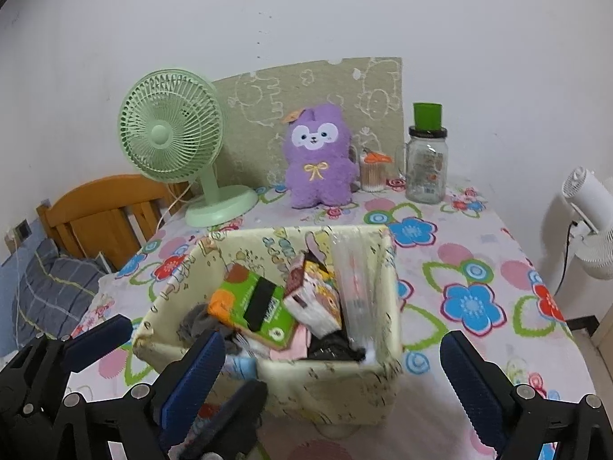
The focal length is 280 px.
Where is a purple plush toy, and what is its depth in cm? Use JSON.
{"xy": [320, 172], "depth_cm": 48.9}
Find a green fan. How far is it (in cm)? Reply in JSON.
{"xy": [171, 123], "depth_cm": 35.4}
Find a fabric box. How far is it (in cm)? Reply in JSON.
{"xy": [325, 392], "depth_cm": 15.5}
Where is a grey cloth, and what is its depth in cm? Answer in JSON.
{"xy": [198, 322], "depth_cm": 21.2}
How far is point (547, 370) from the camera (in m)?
0.197
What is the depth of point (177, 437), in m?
0.062
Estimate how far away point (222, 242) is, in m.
0.280
